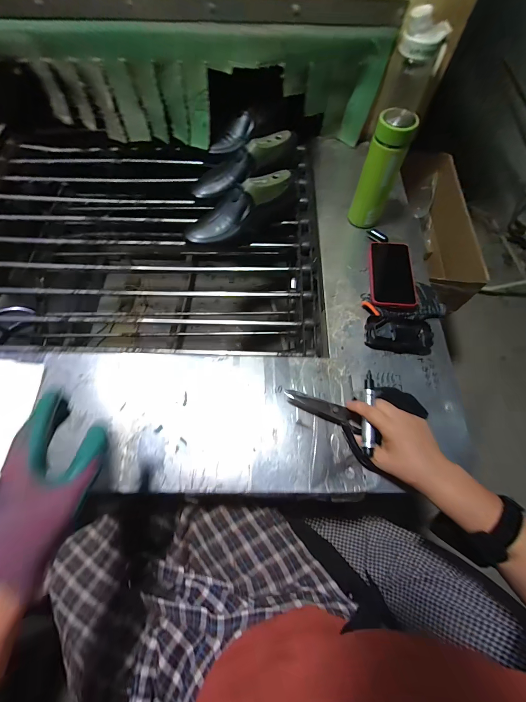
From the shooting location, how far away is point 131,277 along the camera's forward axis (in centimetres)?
131.7

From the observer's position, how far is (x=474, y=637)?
41.5 centimetres

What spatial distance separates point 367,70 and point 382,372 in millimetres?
627

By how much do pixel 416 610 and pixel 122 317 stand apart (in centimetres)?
130.8

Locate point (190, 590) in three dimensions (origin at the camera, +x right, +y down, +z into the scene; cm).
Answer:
(-11.7, 38.6, 48.0)

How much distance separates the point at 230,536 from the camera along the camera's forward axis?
1.611 ft

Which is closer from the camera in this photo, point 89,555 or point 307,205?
point 89,555

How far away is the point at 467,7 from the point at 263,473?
85.5cm

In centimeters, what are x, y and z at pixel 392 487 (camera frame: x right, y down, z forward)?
(18.9, 19.8, 43.2)

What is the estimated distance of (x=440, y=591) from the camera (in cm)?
47.8

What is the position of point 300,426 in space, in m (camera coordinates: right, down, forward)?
(0.058, 0.116, 0.458)

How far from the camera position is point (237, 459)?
1.435 feet

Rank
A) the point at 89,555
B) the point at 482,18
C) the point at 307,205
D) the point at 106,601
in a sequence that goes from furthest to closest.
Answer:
1. the point at 482,18
2. the point at 307,205
3. the point at 89,555
4. the point at 106,601

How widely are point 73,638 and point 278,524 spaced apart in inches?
13.63

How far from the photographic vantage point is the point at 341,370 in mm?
500

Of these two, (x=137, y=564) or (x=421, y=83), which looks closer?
(x=137, y=564)

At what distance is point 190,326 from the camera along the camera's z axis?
1.29m

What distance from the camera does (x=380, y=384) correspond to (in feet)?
1.61

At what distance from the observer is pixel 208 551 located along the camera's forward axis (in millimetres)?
496

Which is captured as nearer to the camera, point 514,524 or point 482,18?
point 514,524

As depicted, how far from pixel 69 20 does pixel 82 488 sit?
816mm

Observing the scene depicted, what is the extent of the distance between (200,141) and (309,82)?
0.887 ft

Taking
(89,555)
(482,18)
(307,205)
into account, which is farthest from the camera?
(482,18)
